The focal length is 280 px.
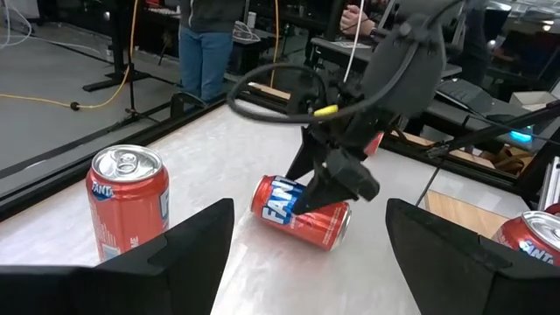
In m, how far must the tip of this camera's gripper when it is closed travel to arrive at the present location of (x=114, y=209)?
0.184

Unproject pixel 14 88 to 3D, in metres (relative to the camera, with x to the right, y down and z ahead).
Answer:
(-2.089, -0.557, 2.186)

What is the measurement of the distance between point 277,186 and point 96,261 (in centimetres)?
21.1

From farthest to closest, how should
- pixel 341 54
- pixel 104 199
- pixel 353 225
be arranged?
pixel 341 54, pixel 353 225, pixel 104 199

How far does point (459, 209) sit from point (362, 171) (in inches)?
11.04

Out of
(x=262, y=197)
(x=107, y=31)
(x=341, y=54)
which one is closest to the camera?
(x=262, y=197)

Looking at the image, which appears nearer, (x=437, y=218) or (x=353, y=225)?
(x=437, y=218)

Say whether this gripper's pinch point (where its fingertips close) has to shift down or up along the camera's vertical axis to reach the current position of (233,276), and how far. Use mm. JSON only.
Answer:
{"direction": "down", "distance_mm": 109}

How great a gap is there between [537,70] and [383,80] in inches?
148.07

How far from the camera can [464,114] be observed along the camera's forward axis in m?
0.891

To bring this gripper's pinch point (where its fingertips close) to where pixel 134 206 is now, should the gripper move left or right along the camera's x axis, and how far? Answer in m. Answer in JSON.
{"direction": "left", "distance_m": 0.130}

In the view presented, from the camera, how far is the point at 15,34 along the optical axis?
309.1 centimetres

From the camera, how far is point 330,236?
1.123 ft

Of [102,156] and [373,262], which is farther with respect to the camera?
[373,262]

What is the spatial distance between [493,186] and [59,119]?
8.045 ft

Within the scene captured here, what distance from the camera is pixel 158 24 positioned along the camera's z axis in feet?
6.470

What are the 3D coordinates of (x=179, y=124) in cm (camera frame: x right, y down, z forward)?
(-20.1, -7.0, 55.4)

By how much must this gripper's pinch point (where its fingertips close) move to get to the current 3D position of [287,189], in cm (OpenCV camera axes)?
(-0.4, 1.8, 24.8)

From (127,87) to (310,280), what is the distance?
2842mm

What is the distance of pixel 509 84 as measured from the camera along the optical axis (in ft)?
9.852

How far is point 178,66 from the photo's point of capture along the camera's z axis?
11.242 ft

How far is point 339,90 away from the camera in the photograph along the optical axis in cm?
29.2

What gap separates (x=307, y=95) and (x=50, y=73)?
3.174 metres

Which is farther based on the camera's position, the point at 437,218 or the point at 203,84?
the point at 203,84

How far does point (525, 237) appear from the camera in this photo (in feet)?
0.681

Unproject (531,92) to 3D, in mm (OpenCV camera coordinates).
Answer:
(2443, -667, 2747)

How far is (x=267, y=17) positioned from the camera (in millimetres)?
2468
